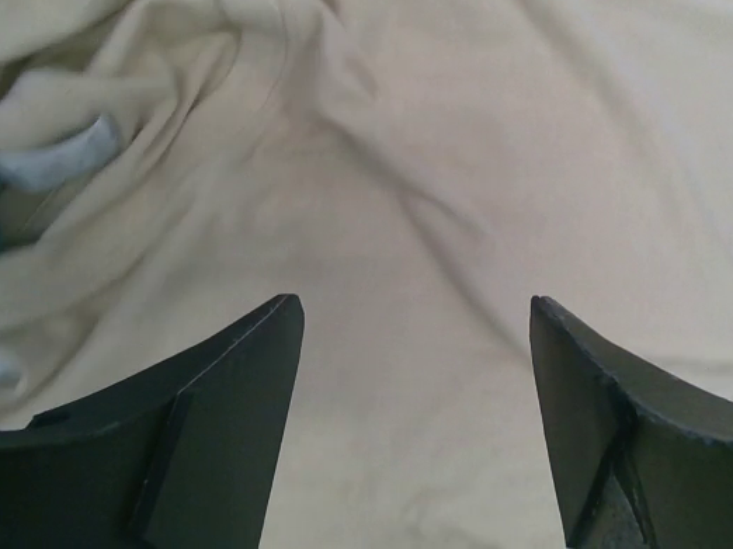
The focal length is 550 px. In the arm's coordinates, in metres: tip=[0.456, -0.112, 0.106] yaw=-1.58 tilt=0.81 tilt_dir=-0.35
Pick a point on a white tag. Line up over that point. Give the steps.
White tag: at (34, 170)
Where the gripper would land: (351, 256)
Error right in the picture ≈ -0.105 m
Error up in the picture ≈ 0.036 m
Picture right, in the arm's axes = (cos(yaw), sin(yaw)) = (cos(-1.58), sin(-1.58)) = (-0.009, -1.000)
Picture up, in the arm's axes = (-sin(yaw), cos(yaw)) = (1.000, -0.009)
Move = error right * picture right + error up * picture up = -0.105 * (-0.009, -1.000) + 0.036 * (1.000, -0.009) = (0.037, 0.105) m
New position = tip + move = (0.456, -0.112) + (0.037, 0.105) = (0.493, -0.007) m
Length of the move = sqrt(0.037^2 + 0.105^2) = 0.111 m
Lined up to begin with (within 0.02 m)? 0.111 >= 0.02, so no
